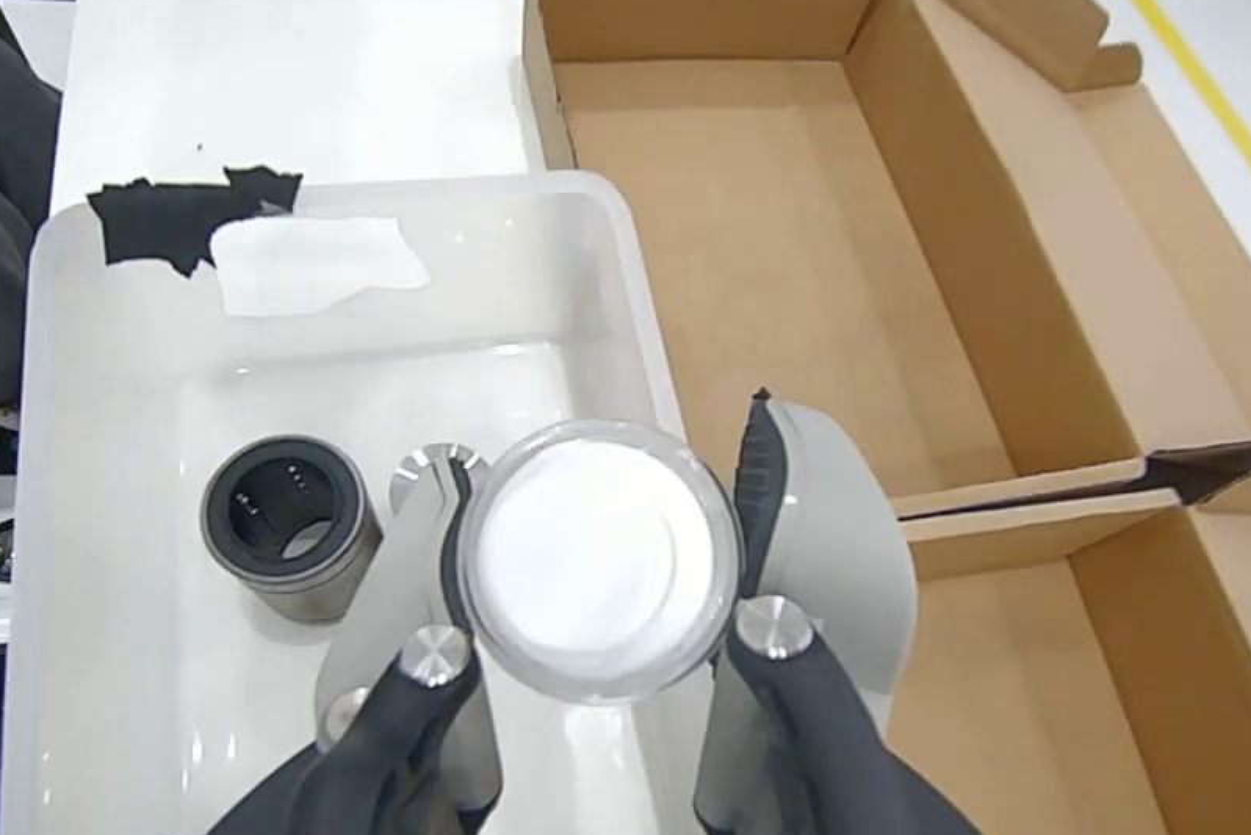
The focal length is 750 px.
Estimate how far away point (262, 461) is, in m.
0.249
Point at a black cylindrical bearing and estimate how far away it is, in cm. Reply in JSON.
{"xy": [288, 530], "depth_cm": 28.8}
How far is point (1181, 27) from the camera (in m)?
1.725
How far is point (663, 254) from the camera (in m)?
0.390
